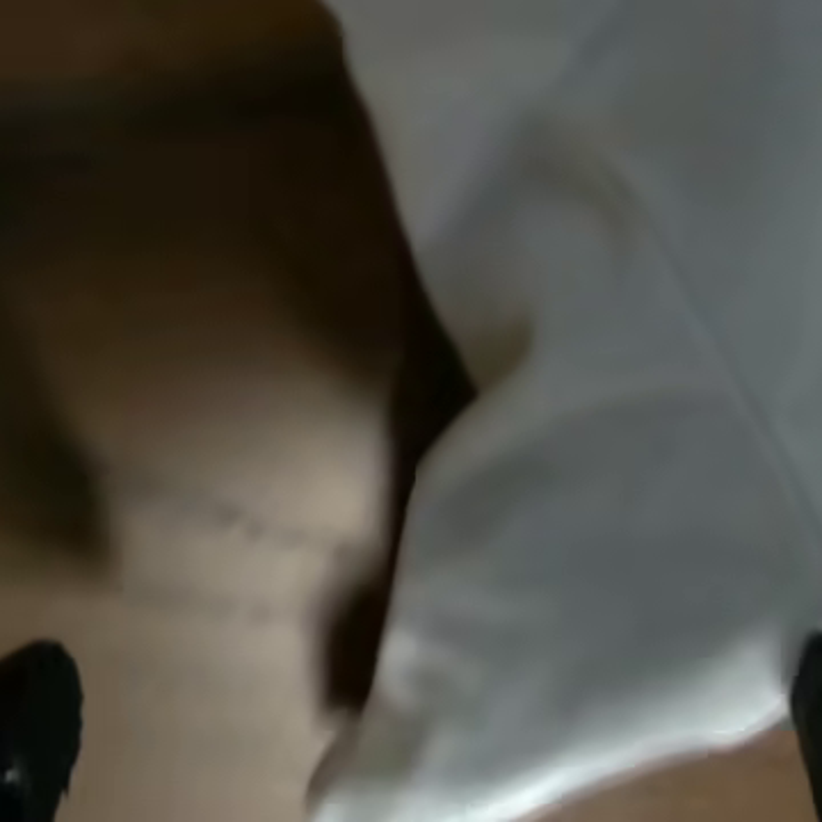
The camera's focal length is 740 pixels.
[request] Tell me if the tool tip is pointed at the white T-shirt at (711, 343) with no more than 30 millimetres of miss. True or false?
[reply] False
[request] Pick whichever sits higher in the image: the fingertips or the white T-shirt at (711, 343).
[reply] The white T-shirt at (711, 343)
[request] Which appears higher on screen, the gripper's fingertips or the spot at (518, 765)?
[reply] The gripper's fingertips
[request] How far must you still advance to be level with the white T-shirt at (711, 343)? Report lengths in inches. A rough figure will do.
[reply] 1
